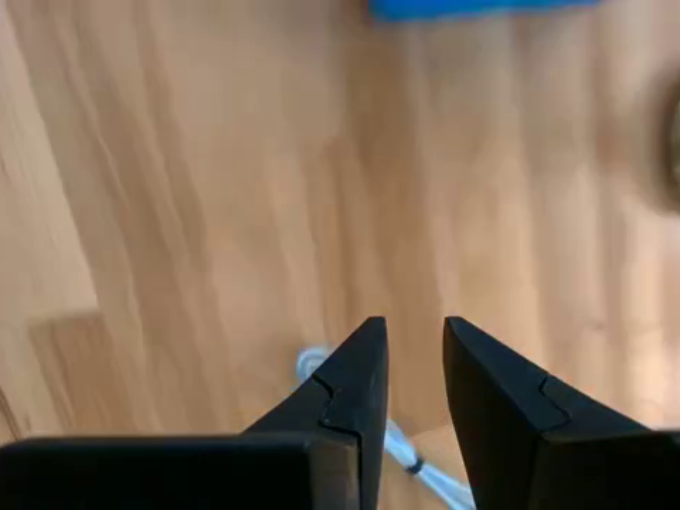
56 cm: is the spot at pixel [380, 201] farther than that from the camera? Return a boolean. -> false
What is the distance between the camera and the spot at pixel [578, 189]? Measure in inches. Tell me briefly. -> Seen from the camera, the spot at pixel [578, 189] lies at a depth of 10 in.
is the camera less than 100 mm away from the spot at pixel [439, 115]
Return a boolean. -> false
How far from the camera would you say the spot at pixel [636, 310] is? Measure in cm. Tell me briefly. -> The z-distance from the camera to the spot at pixel [636, 310] is 28 cm.
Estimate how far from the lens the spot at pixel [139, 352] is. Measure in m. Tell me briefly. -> In this image, the depth of the spot at pixel [139, 352] is roughly 0.23 m.
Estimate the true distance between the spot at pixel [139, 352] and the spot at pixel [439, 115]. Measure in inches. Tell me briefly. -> distance from the spot at pixel [139, 352] to the spot at pixel [439, 115] is roughly 8 in
